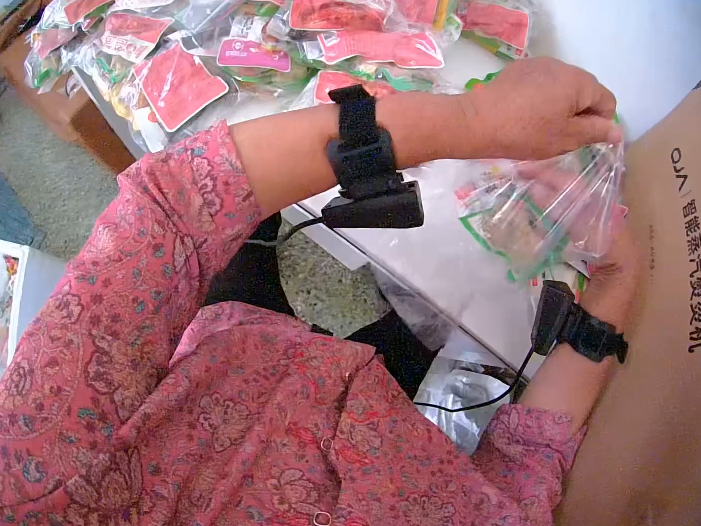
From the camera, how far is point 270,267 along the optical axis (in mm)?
552

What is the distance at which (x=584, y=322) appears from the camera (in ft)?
0.734

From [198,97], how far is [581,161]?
1.174ft

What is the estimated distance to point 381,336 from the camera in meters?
0.563

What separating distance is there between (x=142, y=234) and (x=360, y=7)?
1.108 ft

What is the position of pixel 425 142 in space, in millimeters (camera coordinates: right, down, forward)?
(42, -67, 160)

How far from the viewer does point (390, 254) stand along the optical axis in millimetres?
299

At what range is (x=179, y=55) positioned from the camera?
0.844 ft

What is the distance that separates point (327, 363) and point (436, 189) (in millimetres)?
202

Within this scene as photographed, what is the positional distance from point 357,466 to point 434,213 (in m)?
0.237

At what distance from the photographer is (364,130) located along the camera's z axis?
0.525 feet

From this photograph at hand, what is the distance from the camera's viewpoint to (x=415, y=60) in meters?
0.288

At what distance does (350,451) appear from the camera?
225 millimetres

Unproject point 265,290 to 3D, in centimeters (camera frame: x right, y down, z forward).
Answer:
(-15.4, 5.0, 54.5)

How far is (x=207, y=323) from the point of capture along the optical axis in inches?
15.06

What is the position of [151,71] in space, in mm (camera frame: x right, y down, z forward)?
(-224, -226, 251)
